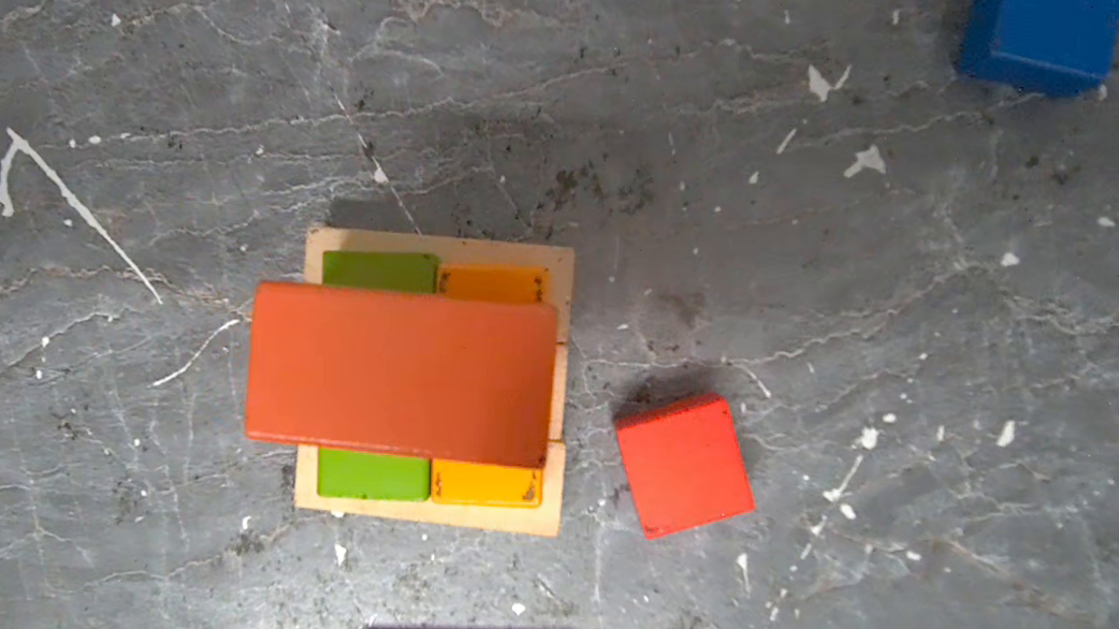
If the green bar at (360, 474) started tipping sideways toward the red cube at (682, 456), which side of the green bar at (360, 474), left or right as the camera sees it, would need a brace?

right

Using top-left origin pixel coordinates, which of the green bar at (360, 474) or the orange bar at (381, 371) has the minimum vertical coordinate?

the orange bar

